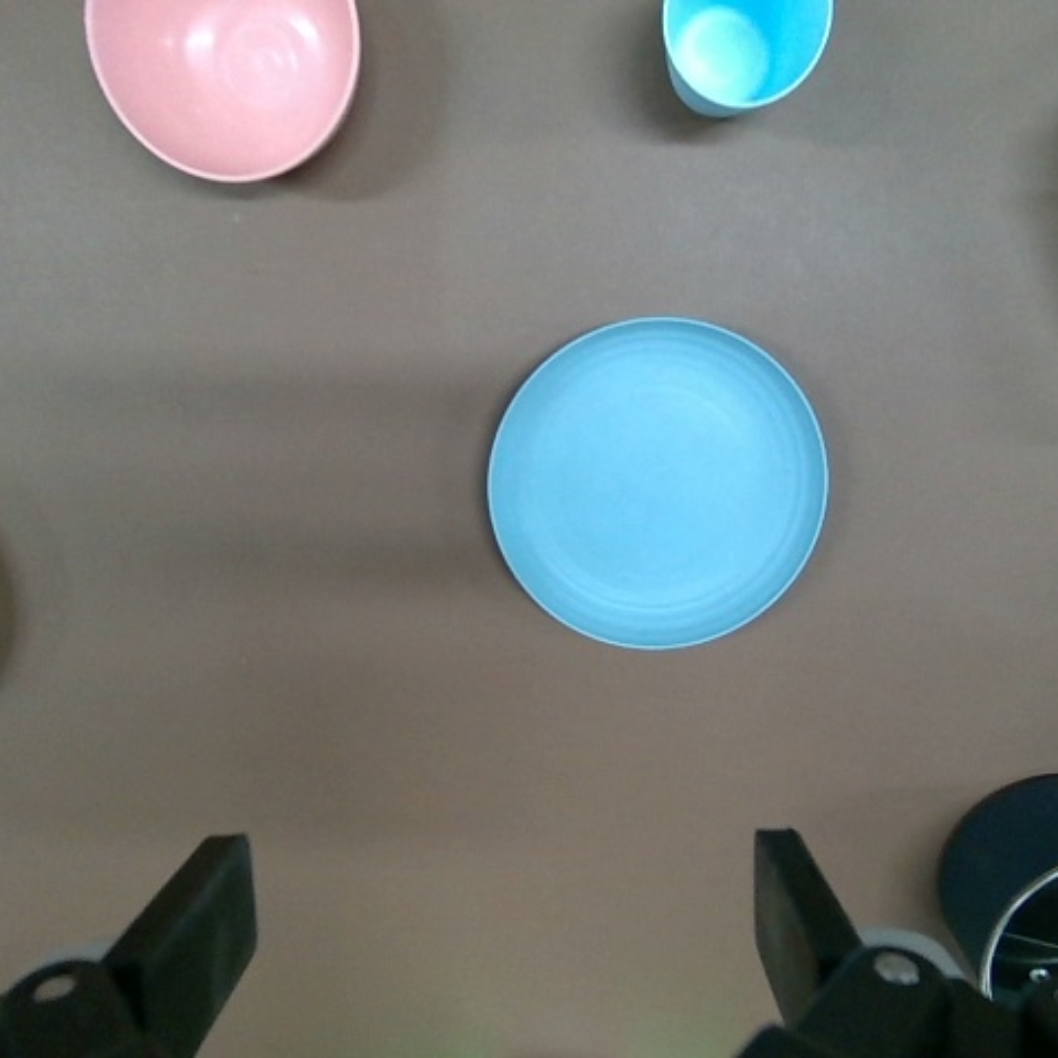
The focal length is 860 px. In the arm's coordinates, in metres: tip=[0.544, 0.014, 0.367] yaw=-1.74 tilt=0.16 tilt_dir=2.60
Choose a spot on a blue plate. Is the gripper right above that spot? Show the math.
Blue plate: pixel (657, 463)
Spot straight below the gripper: (573, 472)
Error right in the image ≈ 0.051 m
Error up in the image ≈ 0.005 m
Image right, in the arm's axes = (cos(yaw), sin(yaw)) = (cos(-1.74), sin(-1.74)) = (-0.168, -0.986)
Image up, in the arm's axes = (-sin(yaw), cos(yaw)) = (0.986, -0.168)
Move = error right × image right + error up × image up = 0.051 × (-0.168, -0.986) + 0.005 × (0.986, -0.168) = (-0.004, -0.051) m
New position = tip + move = (0.544, 0.014) + (-0.004, -0.051) = (0.540, -0.037) m
Length of the move = √((-0.004)² + (-0.051)²) = 0.051 m
Lined up (within 0.02 m)? 0.051 ≥ 0.02, so no
